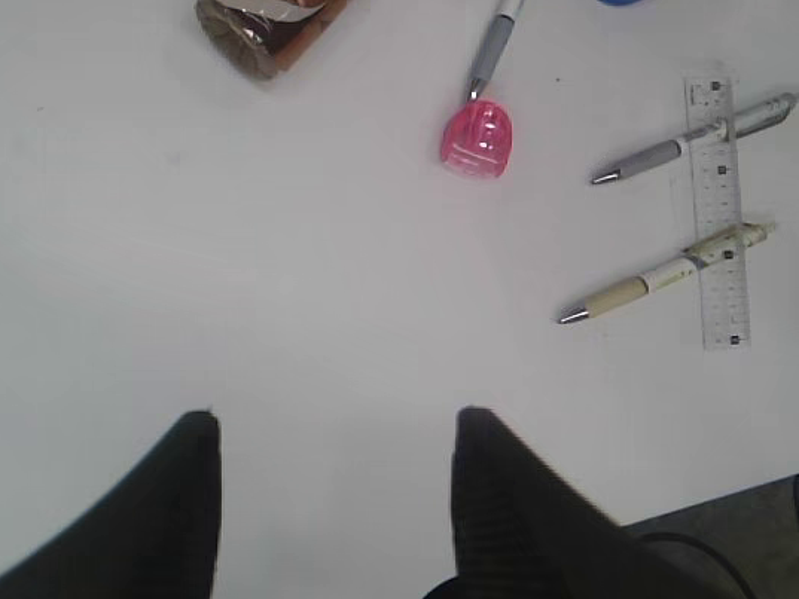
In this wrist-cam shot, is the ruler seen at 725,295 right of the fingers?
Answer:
yes
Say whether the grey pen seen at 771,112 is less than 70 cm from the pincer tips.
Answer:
yes
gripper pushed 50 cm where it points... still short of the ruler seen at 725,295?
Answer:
no
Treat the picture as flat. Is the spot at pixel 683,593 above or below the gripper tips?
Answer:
below
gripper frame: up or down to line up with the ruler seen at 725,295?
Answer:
down
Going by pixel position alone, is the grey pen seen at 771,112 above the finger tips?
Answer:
yes
